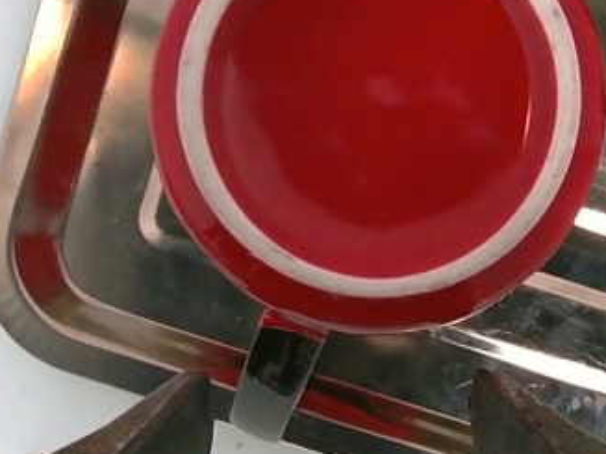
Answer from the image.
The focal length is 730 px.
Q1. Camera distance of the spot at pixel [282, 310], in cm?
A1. Its depth is about 13.2 centimeters.

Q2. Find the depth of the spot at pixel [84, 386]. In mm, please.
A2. The camera is 215 millimeters from the spot at pixel [84, 386].

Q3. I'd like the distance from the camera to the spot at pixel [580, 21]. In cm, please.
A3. Approximately 12.7 centimeters.

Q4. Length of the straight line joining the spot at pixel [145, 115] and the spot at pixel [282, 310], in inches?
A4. Approximately 4.2 inches.

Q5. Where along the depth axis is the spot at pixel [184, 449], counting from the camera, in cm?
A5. It's about 12.2 centimeters away.

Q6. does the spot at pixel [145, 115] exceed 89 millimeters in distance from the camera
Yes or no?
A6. Yes.

